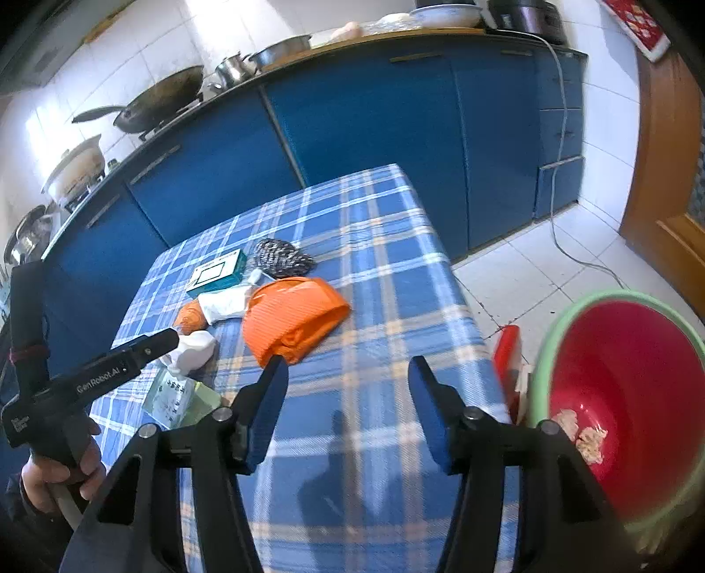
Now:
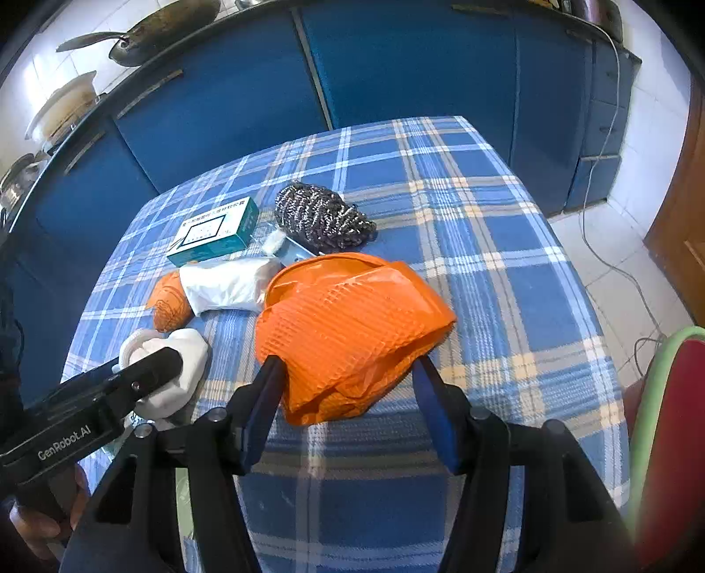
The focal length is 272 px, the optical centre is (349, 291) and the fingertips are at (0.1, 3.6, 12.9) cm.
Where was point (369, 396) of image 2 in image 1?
[300, 347]
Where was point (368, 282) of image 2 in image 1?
[297, 289]
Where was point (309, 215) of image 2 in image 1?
[272, 258]
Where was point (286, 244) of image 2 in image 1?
[262, 277]
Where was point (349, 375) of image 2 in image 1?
[285, 334]
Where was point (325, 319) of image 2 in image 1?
[276, 310]
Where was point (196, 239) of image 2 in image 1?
[206, 278]
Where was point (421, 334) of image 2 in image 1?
[323, 312]
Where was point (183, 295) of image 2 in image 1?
[201, 312]
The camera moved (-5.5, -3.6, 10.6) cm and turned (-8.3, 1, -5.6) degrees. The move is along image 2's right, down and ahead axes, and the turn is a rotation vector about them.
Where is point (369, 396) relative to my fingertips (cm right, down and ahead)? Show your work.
Same point in image 1: (300, 347)
Lens distortion: small
Without the rotation = (300, 347) rotated by (8.3, -1, 5.6) degrees = (293, 302)
Parallax in y = 302 - 396 = -94 px
Pixels from centre = 302 - 291 = 11 px
Depth = (focal length * move down - pixels from centre * move ahead) / parallax = (272 * (-3.6) - 11 * 10.6) / (-94) = (-979.2 - 116.6) / (-94) = -1095.8 / (-94) = 11.7 cm
Right of the camera ≈ 0.9 cm
Down from the camera ≈ 4.8 cm
Offset = (right, down, depth) - fingertips = (0.9, 4.8, 11.7) - (0.1, 3.6, 12.9) = (0.8, 1.2, -1.2) cm
Is that point where the fingertips would close? yes
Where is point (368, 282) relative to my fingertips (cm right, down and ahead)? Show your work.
Same point in image 1: (297, 289)
Lens distortion: small
Without the rotation = (297, 289) rotated by (8.3, -1, 5.6) degrees = (294, 244)
Parallax in x = 294 - 368 = -74 px
Pixels from centre = 294 - 349 = -55 px
Depth = (focal length * move right - pixels from centre * move ahead) / parallax = (272 * (-5.5) - (-55) * 10.6) / (-74) = (-1496 - (-583)) / (-74) = -913 / (-74) = 12.3 cm
Right of the camera = (x - centre x) * depth / focal length = (368 - 349) * 12.3 / 272 = 0.9 cm
Down from the camera = (y - centre y) * depth / focal length = (282 - 291) * 12.3 / 272 = -0.4 cm
Offset = (right, down, depth) - fingertips = (0.9, -0.4, 12.3) - (0.1, 3.6, 12.9) = (0.8, -4.0, -0.6) cm
Is that point where the fingertips would close? no
